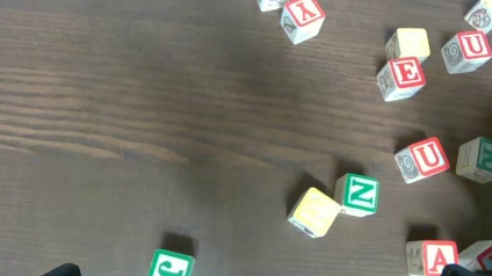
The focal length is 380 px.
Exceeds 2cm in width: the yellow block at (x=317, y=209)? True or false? True
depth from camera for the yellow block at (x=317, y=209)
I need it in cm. 30.8cm
